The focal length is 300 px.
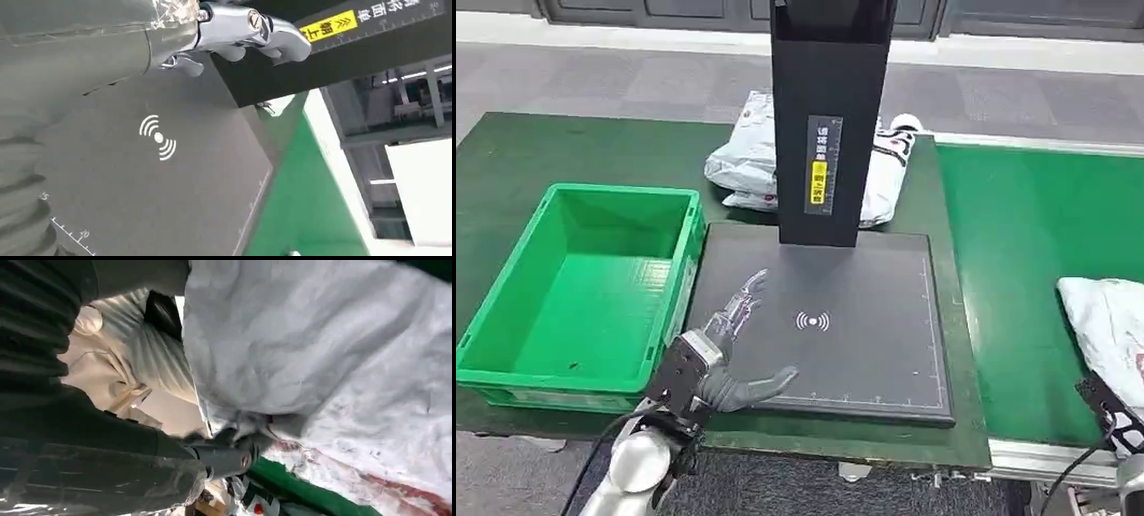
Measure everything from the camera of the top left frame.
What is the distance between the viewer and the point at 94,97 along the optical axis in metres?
0.277

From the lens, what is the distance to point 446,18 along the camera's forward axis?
0.293 m

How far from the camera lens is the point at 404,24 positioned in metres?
0.312

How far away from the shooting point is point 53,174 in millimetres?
242

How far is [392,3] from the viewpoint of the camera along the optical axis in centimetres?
30.6

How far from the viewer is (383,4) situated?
310mm
